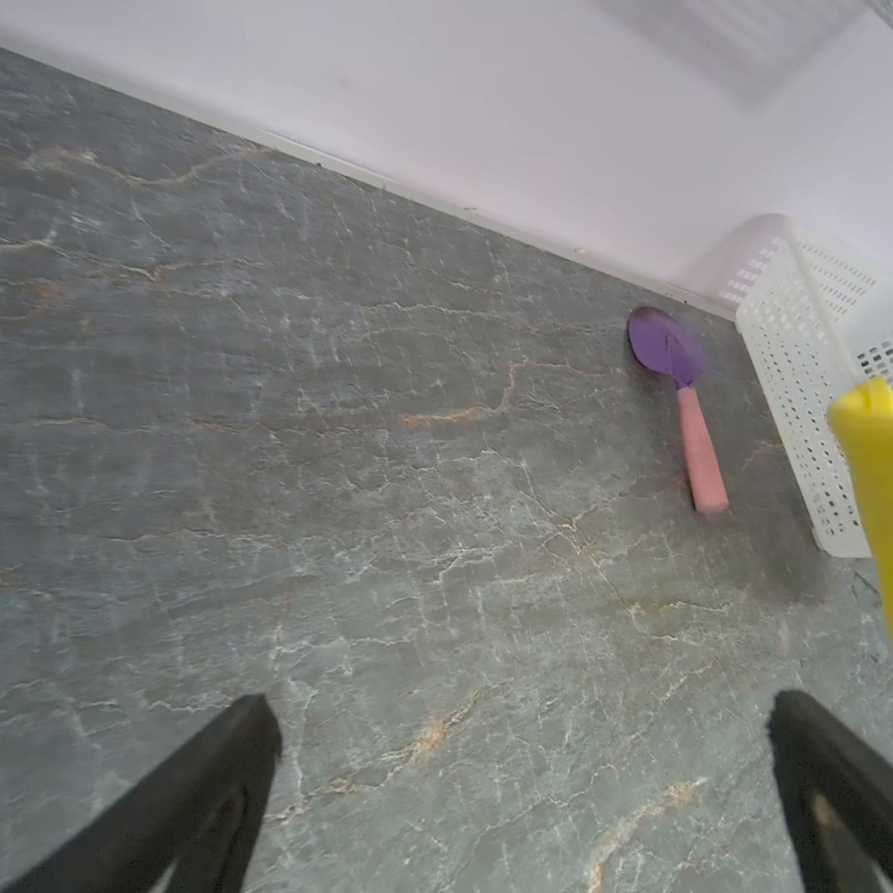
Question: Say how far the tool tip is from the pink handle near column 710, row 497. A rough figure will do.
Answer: About 35 cm.

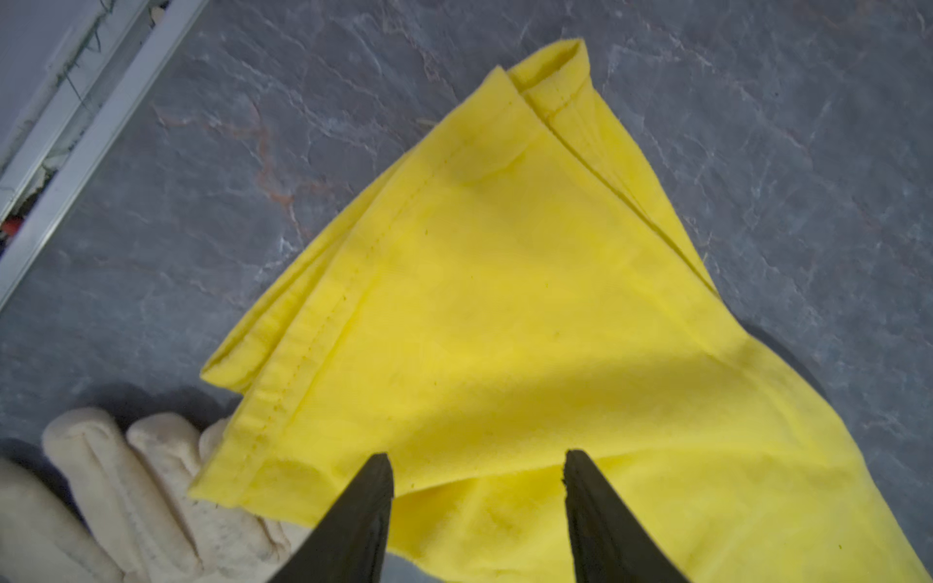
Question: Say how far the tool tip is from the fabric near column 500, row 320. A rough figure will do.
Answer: About 8 cm.

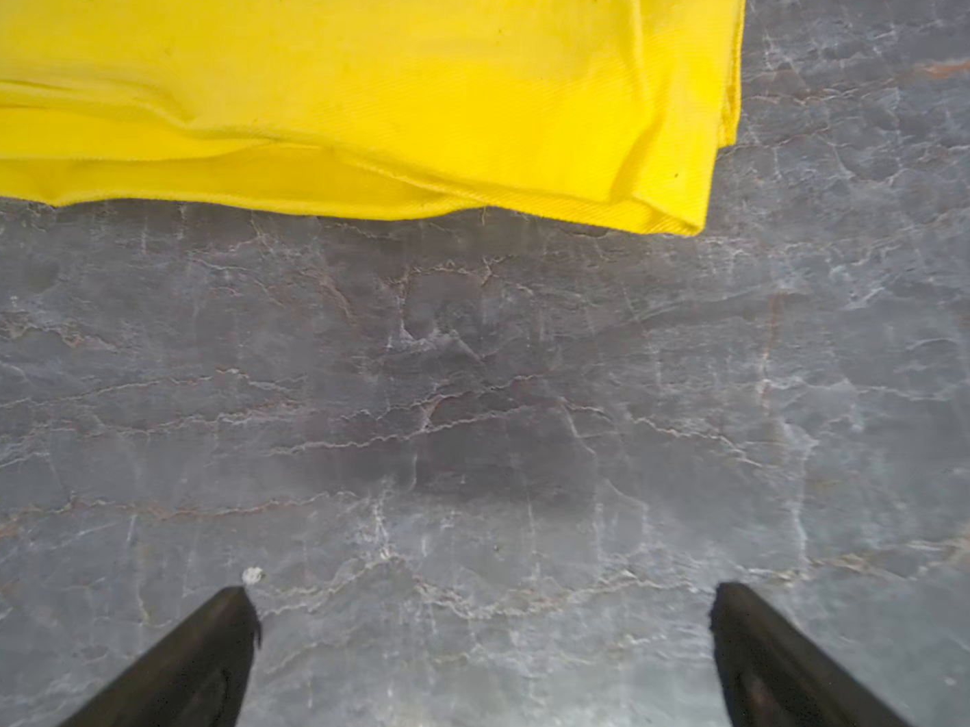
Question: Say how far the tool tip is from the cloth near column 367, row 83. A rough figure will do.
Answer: About 15 cm.

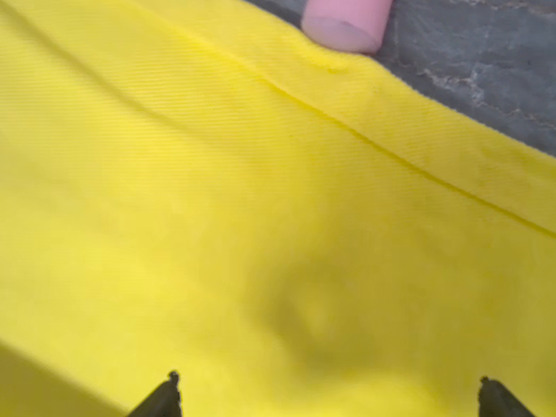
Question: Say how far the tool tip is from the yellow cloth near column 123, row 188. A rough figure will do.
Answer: About 9 cm.

